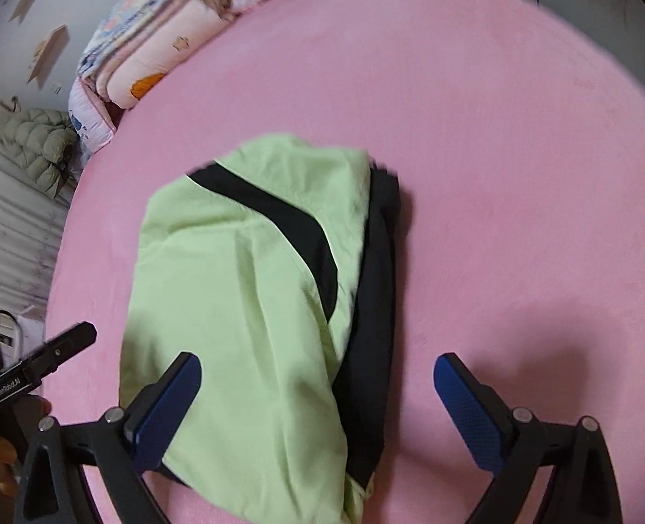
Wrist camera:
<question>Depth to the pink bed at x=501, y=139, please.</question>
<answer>Approx. 215 millimeters.</answer>
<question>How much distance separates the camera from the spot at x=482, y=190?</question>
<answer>Approx. 211 millimeters.</answer>
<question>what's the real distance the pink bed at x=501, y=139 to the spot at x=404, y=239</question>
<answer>Approx. 148 millimeters.</answer>
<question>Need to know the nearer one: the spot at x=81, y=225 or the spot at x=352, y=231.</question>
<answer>The spot at x=352, y=231.</answer>
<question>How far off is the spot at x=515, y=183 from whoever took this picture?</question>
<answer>Approx. 198 millimeters.</answer>
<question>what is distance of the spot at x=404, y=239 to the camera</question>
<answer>Approx. 228 millimeters.</answer>
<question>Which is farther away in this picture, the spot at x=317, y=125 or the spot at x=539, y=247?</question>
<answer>The spot at x=317, y=125.</answer>
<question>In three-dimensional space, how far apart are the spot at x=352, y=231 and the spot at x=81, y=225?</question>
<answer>Approx. 1032 millimeters.</answer>
